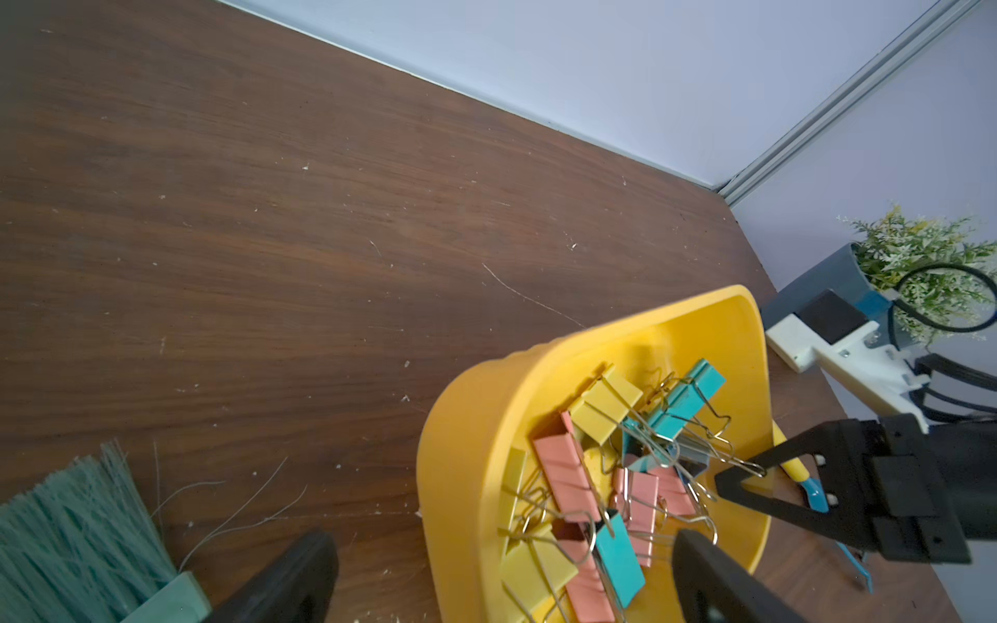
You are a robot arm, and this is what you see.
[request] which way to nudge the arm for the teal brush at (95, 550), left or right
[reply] Left, judging by the image.
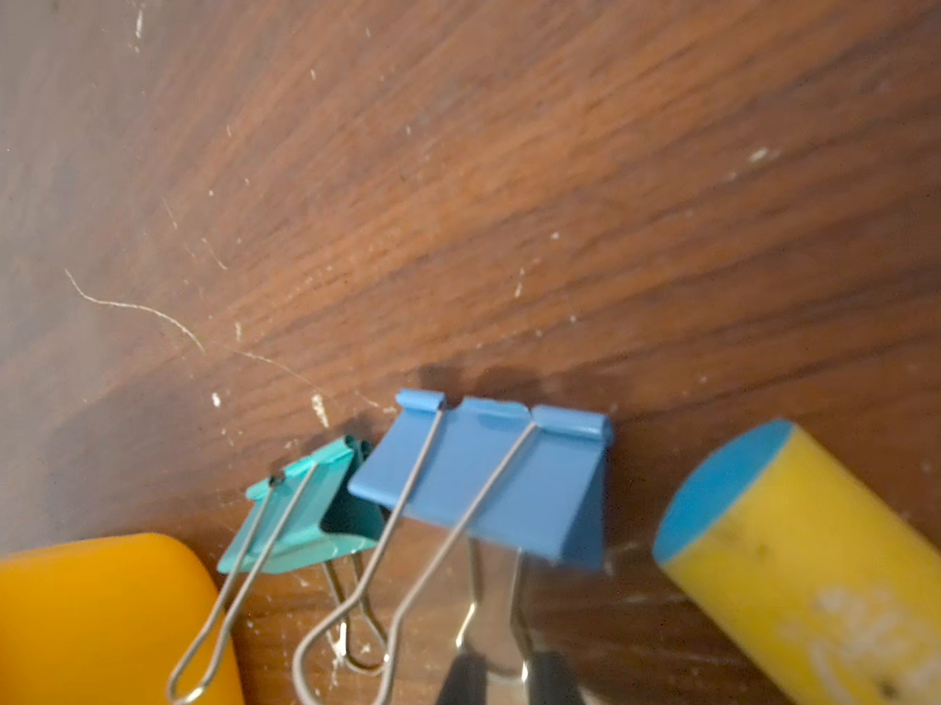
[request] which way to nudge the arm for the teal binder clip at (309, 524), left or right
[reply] Left, judging by the image.
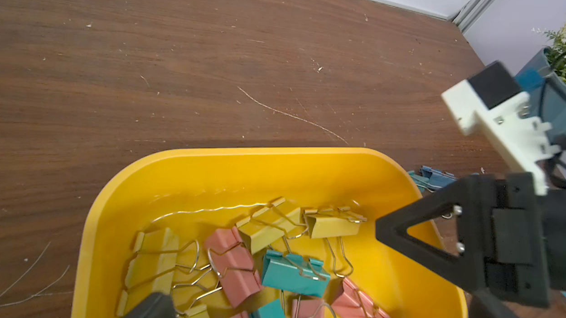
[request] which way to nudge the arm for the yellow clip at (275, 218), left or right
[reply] Left, judging by the image.
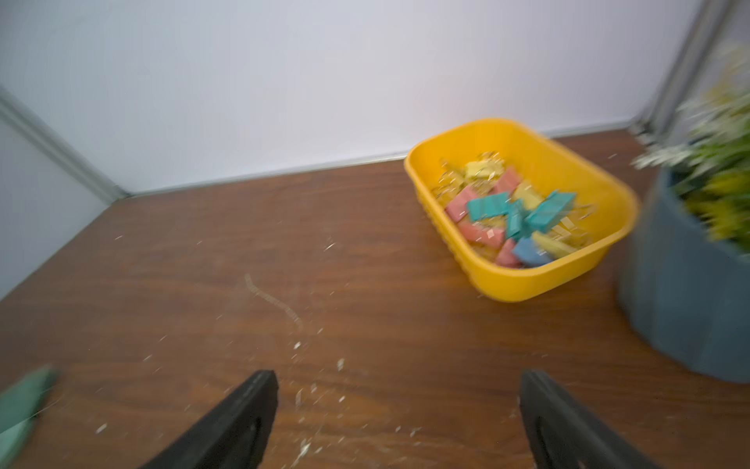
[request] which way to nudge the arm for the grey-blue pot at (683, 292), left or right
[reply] Right, judging by the image.
